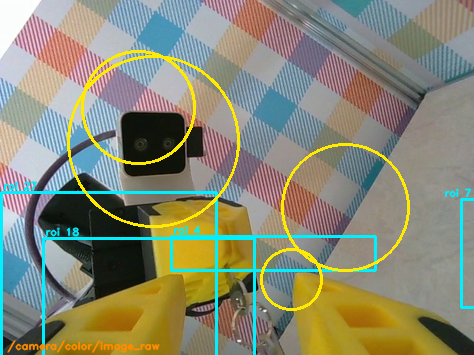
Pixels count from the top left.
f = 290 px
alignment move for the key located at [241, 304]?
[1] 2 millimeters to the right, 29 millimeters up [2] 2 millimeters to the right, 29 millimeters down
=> [2] 2 millimeters to the right, 29 millimeters down
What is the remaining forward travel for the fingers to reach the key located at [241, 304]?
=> 18 millimeters
